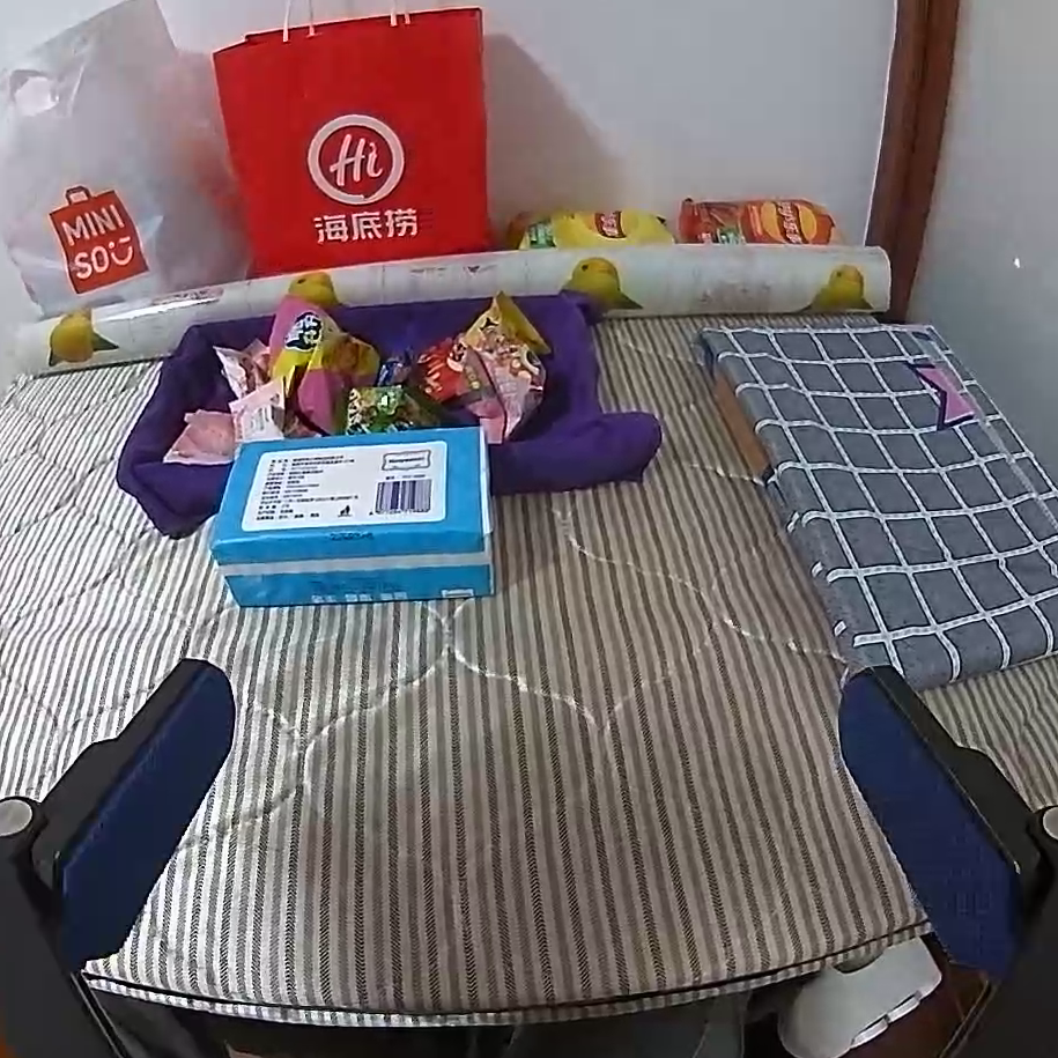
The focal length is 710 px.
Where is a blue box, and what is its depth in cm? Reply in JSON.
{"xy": [347, 518], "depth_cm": 37.0}
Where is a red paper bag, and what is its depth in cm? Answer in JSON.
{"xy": [353, 121], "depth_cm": 53.8}
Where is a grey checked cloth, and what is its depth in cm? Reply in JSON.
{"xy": [938, 540], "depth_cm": 39.8}
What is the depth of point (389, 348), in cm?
59.7
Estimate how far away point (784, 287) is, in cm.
62.2
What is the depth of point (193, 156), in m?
0.557
